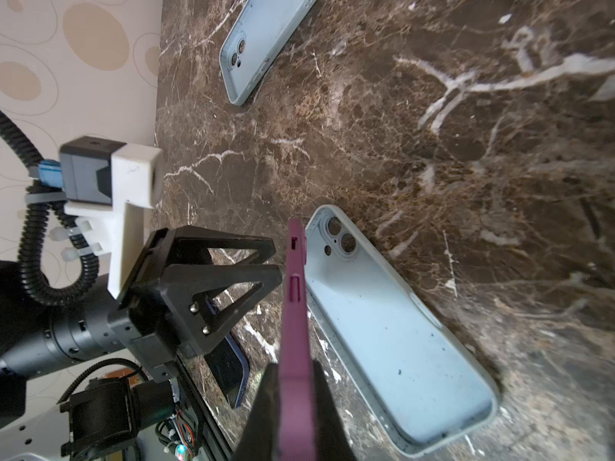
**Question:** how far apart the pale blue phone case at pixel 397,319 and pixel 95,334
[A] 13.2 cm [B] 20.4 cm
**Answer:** [B] 20.4 cm

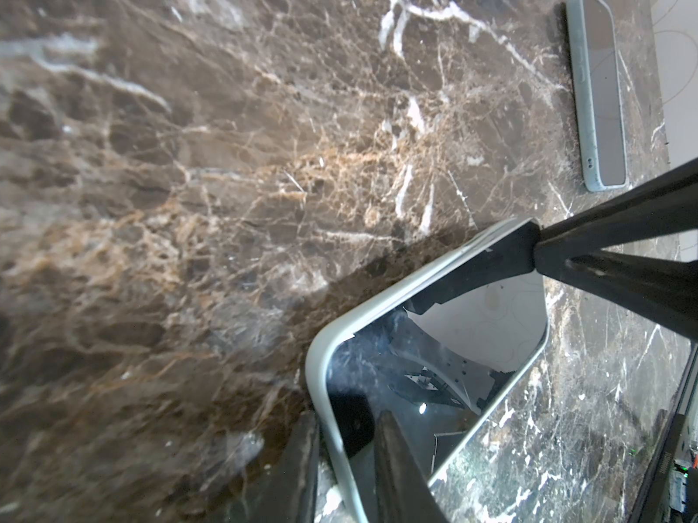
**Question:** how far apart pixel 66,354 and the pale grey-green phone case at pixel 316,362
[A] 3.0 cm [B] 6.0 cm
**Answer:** [B] 6.0 cm

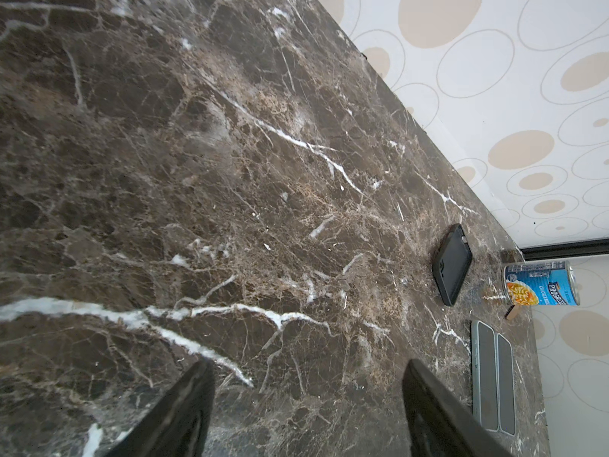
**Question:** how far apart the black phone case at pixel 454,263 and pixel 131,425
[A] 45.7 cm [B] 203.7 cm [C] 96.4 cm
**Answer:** [A] 45.7 cm

